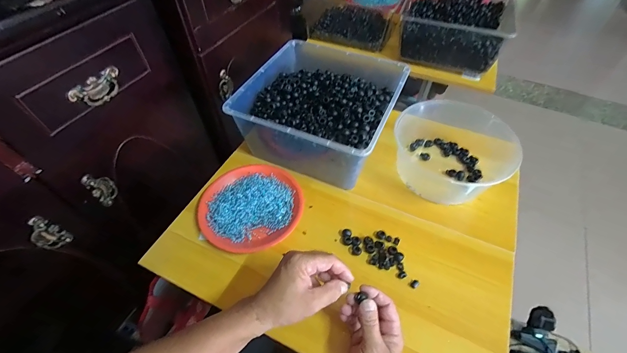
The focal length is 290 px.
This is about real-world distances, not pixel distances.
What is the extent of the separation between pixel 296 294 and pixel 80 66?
18.82 inches

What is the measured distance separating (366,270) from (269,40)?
677mm

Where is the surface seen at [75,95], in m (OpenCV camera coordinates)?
(-0.377, -0.128, 0.464)

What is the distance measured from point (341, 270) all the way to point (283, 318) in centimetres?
9.3

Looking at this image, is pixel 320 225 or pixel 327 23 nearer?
pixel 320 225

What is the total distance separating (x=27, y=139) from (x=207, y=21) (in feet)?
1.27

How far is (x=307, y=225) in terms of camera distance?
1.852ft

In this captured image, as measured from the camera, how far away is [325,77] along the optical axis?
0.67 meters

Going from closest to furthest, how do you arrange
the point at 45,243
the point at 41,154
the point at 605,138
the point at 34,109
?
the point at 34,109 → the point at 41,154 → the point at 45,243 → the point at 605,138

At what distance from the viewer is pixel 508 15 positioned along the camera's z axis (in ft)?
3.08

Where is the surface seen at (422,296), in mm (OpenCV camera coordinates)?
(179, 197, 482)

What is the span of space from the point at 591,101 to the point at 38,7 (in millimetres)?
2348

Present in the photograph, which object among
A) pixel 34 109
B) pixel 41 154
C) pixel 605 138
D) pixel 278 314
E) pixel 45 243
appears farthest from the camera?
pixel 605 138

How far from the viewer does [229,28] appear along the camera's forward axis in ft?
2.24

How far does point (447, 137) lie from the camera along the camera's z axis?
0.69 m

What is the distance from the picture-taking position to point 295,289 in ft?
1.17

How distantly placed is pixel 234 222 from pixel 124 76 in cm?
33.1

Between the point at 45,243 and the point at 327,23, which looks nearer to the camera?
the point at 45,243

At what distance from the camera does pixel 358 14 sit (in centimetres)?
107.6

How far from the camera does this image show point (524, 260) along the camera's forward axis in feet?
4.45

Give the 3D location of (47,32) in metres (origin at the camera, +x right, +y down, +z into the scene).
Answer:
(-0.365, -0.198, 0.403)

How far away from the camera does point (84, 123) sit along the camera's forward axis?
50.5cm

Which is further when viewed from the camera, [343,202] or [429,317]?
[343,202]
